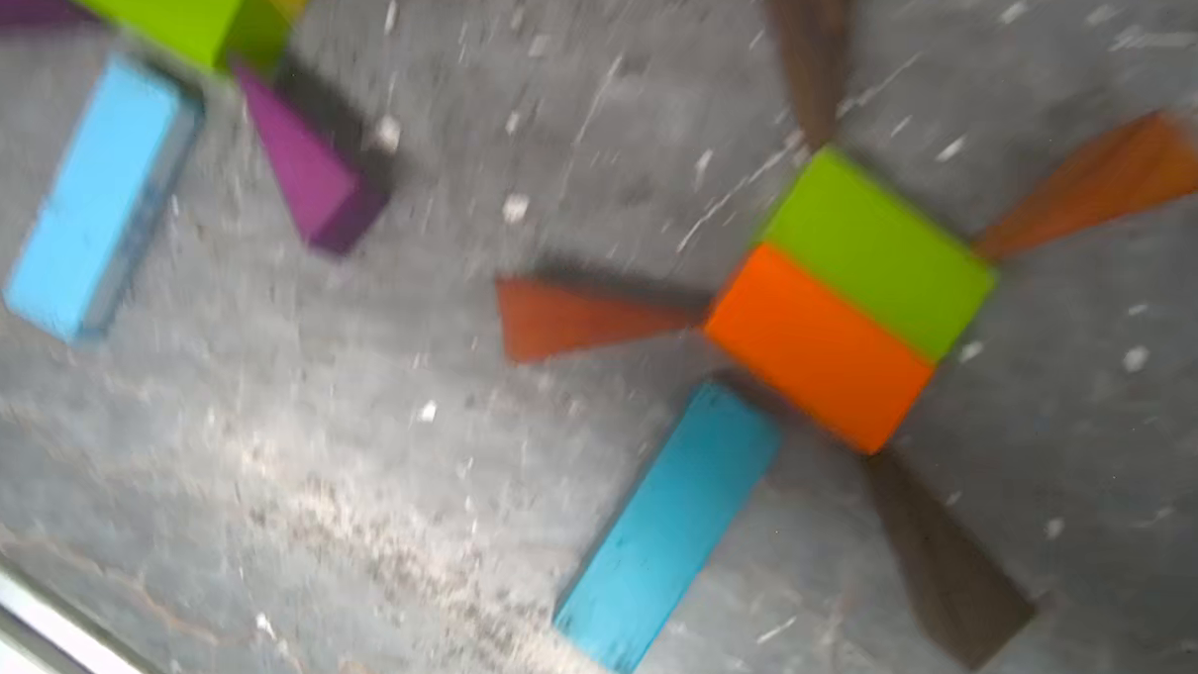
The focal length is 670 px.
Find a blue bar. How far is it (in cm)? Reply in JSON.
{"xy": [712, 461], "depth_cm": 20.9}
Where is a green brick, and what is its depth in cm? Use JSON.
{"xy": [844, 227], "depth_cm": 19.1}
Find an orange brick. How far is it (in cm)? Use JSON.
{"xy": [784, 326], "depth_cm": 19.3}
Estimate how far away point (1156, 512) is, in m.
0.212
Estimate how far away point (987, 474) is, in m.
0.216
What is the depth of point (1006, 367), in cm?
21.6
